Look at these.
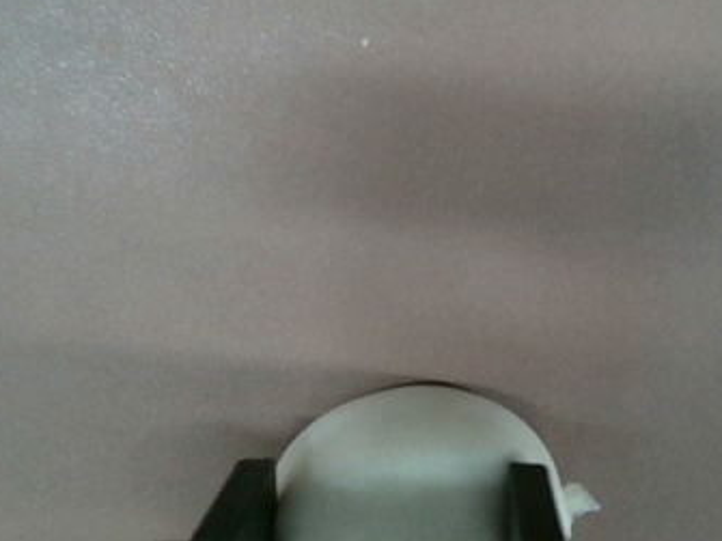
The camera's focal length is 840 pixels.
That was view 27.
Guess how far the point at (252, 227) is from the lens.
around 0.172 meters
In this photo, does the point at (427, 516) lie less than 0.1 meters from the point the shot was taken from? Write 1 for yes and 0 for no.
0
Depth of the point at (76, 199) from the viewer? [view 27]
around 0.172 meters
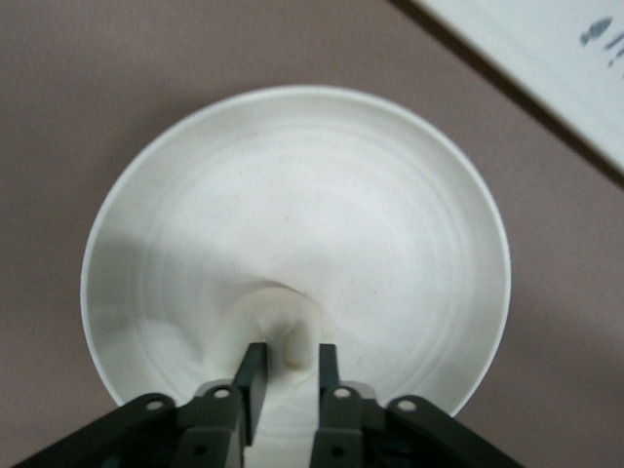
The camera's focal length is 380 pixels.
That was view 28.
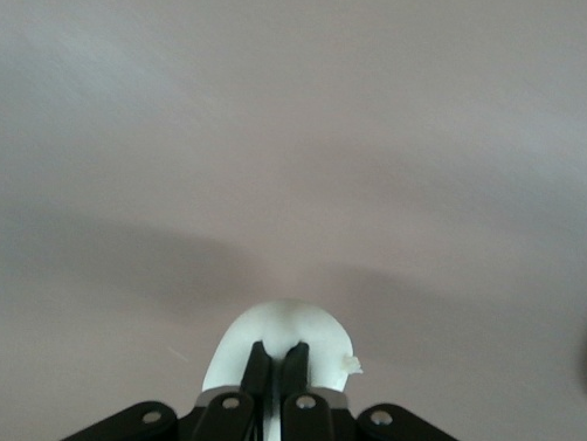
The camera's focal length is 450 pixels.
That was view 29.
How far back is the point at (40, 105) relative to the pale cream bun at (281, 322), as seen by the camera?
around 0.090 meters
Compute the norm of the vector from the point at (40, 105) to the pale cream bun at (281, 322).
around 0.185 meters
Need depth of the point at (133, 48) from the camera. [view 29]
around 0.236 meters
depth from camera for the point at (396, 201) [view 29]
around 0.250 meters
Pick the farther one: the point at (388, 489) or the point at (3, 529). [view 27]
the point at (3, 529)
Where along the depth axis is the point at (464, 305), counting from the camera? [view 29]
around 0.262 meters
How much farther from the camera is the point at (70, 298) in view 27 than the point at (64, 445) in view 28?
0.083 meters
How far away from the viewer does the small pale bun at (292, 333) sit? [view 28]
around 0.174 meters
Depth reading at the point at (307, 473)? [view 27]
around 0.160 meters
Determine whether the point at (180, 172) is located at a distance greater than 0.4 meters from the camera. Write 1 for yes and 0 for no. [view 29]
0
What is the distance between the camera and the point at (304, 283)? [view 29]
around 0.261 meters
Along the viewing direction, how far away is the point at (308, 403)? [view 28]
around 0.205 meters
